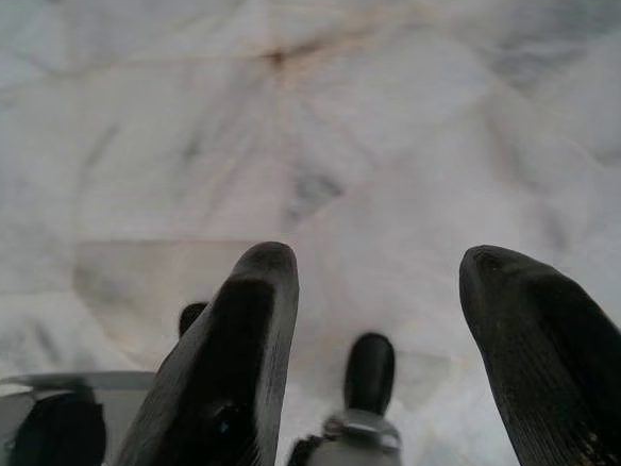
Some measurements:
Of the point at (x=269, y=464) and the point at (x=313, y=99), the shallower in depth is the point at (x=269, y=464).
The distance from the camera to the point at (x=319, y=380) is 66.0 cm.
Looking through the camera, the point at (x=309, y=11) is about 77.5 cm away.
The camera sees the point at (x=577, y=308) at a depth of 6.6 cm.
